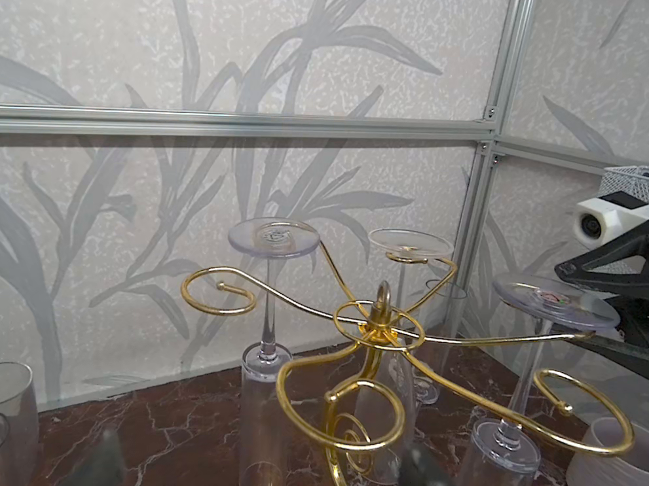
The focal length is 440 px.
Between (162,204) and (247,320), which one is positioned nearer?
(162,204)

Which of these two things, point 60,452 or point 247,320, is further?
point 247,320

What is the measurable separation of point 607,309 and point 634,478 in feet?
1.250

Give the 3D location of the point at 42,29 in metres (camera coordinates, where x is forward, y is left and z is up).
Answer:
(0.470, 0.337, 0.239)

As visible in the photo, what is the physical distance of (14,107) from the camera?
449mm

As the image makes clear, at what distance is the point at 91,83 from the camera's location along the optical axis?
51.8 cm

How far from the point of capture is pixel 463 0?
0.805 metres

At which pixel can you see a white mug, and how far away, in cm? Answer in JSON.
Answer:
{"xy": [625, 475], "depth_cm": 58.2}

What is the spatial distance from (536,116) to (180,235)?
0.678 meters

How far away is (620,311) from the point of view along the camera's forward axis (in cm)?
35.6

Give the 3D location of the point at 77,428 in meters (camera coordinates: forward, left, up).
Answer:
(0.571, 0.340, -0.237)

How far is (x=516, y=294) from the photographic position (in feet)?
1.032

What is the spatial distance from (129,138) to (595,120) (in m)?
0.746

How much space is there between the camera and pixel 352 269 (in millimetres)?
881

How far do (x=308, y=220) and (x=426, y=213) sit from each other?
0.924 feet

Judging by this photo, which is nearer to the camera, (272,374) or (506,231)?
(272,374)

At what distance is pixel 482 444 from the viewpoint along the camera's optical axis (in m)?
0.344

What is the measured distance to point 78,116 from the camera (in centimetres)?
48.8
